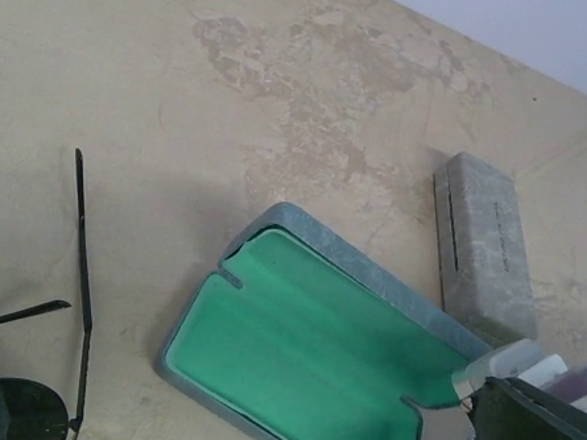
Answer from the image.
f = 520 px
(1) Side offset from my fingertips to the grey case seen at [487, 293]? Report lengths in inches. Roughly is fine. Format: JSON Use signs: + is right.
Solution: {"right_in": 7}
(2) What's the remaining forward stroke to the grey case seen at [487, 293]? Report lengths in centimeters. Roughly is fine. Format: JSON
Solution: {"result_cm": 24}
